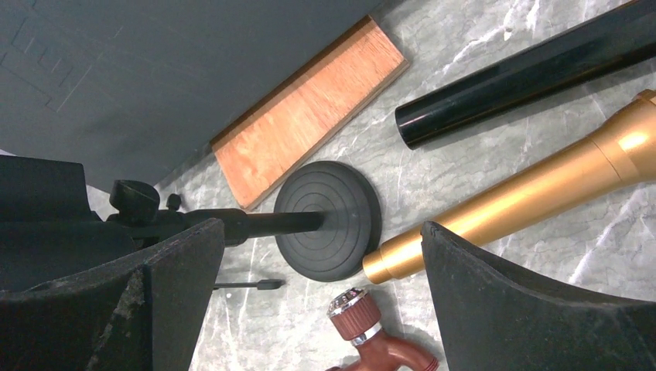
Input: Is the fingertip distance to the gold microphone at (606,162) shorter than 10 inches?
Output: Yes.
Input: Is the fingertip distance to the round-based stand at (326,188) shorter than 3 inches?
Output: No.
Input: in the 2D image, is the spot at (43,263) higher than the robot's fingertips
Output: No.
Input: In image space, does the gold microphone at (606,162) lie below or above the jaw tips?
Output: Above.
